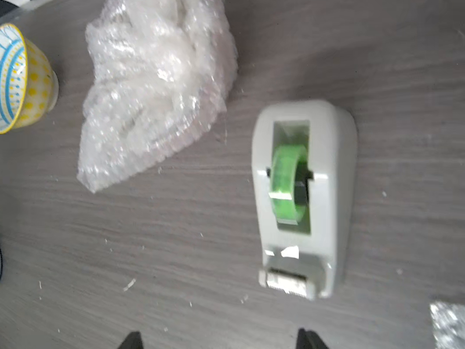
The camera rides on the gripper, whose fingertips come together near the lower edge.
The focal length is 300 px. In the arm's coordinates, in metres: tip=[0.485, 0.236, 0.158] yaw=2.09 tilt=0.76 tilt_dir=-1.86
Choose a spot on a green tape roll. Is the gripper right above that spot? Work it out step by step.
Green tape roll: at (290, 212)
Where the gripper would land: (325, 271)
Gap right in the image: about -0.014 m
Gap up in the image: about 0.034 m
Image right, in the arm's axes = (cos(yaw), sin(yaw)) = (cos(2.09), sin(2.09)) = (-0.496, 0.868)
Image up, in the arm's axes = (-sin(yaw), cos(yaw)) = (-0.868, -0.496)
Move = gap right * image right + gap up * image up = -0.014 * (-0.496, 0.868) + 0.034 * (-0.868, -0.496) = (-0.023, -0.029) m
New position = tip + move = (0.485, 0.236) + (-0.023, -0.029) = (0.462, 0.207) m
Length of the move = sqrt((-0.023)^2 + (-0.029)^2) = 0.037 m
Lined up (within 0.02 m)? 0.037 >= 0.02, so no
